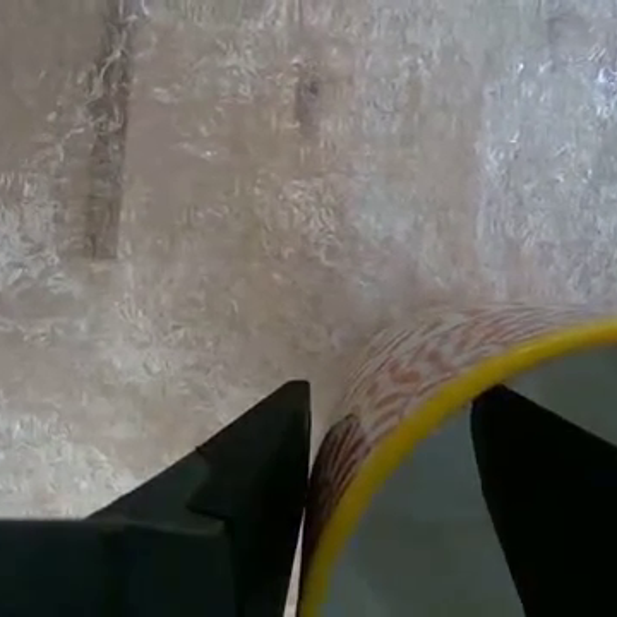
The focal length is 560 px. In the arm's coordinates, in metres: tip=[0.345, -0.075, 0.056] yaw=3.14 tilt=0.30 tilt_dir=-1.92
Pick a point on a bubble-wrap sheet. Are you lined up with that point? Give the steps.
Bubble-wrap sheet: pixel (396, 156)
Spot straight below the gripper: (370, 373)
Gap right in the picture ≈ 0.008 m
Gap up in the picture ≈ 0.059 m
Picture right, in the arm's axes = (cos(yaw), sin(yaw)) = (cos(3.14), sin(3.14)) = (-1.000, 0.002)
Picture up, in the arm's axes = (-sin(yaw), cos(yaw)) = (-0.002, -1.000)
Move = gap right × picture right + gap up × picture up = 0.008 × (-1.000, 0.002) + 0.059 × (-0.002, -1.000) = (-0.008, -0.059) m
New position = tip + move = (0.345, -0.075) + (-0.008, -0.059) = (0.337, -0.134) m
Distance to move = √((-0.008)² + (-0.059)²) = 0.060 m
Lined up (within 0.02 m)? 0.060 ≥ 0.02, so no
